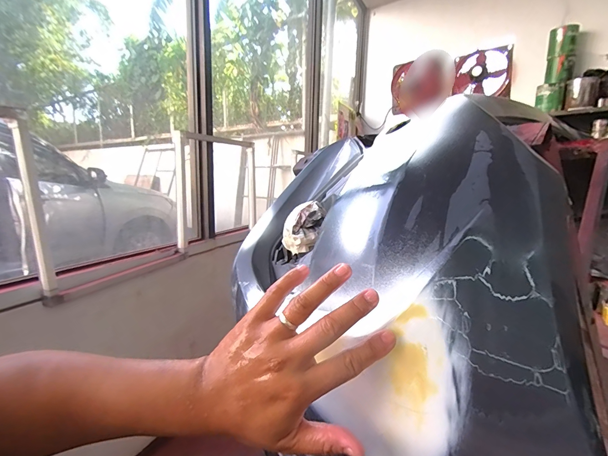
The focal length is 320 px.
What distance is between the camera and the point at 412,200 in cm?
35.6

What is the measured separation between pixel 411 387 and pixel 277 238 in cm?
34.5

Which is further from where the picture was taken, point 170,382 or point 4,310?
point 4,310

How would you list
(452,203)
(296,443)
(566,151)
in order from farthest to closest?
(566,151), (452,203), (296,443)

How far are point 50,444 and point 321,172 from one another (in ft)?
1.750

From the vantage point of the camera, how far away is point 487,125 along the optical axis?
1.387 ft

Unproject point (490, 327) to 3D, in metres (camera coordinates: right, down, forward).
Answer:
(0.159, 0.085, 0.274)

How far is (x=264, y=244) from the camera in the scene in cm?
55.5

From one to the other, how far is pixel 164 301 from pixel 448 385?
1388mm

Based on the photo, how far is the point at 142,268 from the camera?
3.656 ft

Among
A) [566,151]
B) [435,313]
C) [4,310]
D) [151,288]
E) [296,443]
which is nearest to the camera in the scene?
[296,443]

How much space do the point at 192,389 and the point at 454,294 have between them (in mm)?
243

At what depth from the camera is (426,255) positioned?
315mm

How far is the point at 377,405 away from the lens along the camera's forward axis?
0.913ft

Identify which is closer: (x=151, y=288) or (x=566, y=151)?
(x=566, y=151)

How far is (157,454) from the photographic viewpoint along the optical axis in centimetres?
117.8

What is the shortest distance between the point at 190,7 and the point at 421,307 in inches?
58.20

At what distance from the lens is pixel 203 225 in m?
1.467

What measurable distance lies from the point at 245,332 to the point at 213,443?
1.171m

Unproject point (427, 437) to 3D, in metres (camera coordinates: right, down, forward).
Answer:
(0.101, 0.172, 0.261)

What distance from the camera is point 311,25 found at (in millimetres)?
2479

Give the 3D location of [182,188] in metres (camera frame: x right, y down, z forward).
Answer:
(-0.520, -0.169, 1.369)

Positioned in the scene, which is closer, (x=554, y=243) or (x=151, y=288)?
(x=554, y=243)
